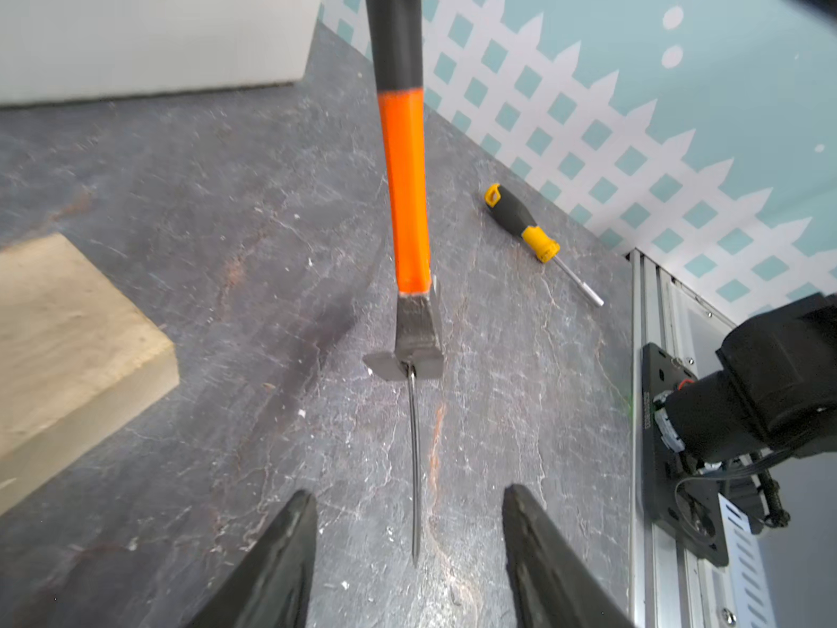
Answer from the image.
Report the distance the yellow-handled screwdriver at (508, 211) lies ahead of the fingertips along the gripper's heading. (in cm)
35.6 centimeters.
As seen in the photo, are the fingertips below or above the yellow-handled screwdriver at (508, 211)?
Below.
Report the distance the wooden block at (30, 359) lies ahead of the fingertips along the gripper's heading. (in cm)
5.4 centimeters.
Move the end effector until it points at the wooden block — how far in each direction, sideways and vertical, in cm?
14.8 centimeters to the left and 0.9 centimeters up.
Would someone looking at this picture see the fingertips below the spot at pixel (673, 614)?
No.
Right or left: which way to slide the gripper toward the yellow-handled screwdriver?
Right.
